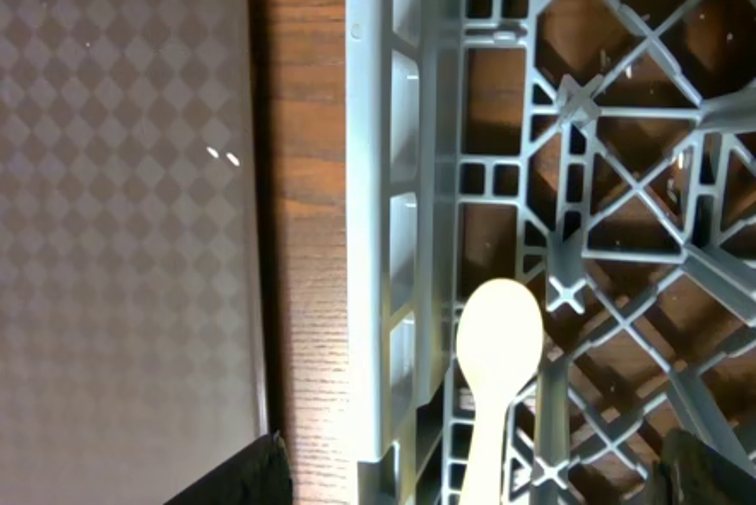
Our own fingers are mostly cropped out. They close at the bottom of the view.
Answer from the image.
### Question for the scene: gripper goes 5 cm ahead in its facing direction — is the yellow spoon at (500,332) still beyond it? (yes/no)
Yes.

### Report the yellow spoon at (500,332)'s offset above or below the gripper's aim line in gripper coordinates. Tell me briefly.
The gripper should go 3.6 cm down.

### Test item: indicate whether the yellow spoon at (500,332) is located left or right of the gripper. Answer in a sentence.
Horizontally, the yellow spoon at (500,332) is offset from the gripper to the right.

